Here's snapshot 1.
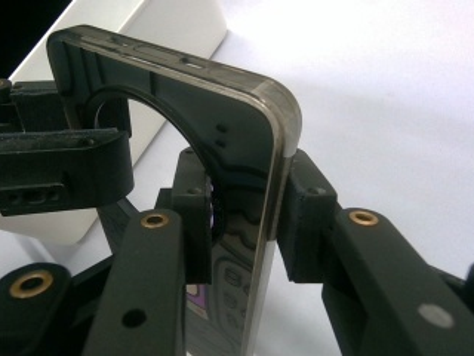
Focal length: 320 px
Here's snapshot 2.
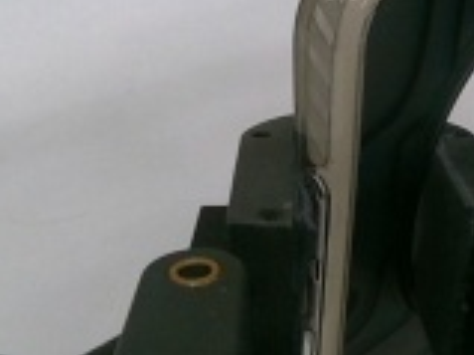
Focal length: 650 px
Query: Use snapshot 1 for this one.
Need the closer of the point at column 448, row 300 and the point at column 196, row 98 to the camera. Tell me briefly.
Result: Should be the point at column 448, row 300.
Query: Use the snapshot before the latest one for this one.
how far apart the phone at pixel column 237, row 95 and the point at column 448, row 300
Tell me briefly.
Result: The distance is about 5.4 centimeters.
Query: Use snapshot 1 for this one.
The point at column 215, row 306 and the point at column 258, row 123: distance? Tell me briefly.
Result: Roughly 7.0 centimeters in a straight line.
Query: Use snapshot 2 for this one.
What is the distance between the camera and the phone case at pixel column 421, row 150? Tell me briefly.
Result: Somewhere near 8.5 centimeters.
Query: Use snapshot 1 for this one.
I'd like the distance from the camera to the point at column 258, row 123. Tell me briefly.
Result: The camera is 7.4 centimeters from the point at column 258, row 123.
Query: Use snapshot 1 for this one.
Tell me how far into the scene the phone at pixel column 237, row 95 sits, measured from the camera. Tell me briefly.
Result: Its depth is about 7.2 centimeters.
